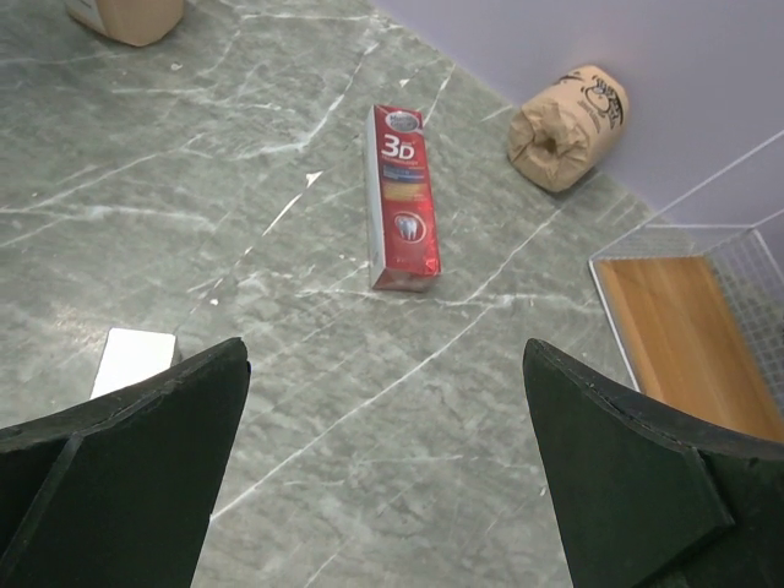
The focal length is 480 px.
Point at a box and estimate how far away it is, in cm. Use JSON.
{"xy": [401, 211], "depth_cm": 45.2}
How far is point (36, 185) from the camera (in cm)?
38.4
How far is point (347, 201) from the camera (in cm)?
48.2
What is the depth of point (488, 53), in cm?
61.0
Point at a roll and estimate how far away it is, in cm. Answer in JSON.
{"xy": [567, 128], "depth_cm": 50.5}
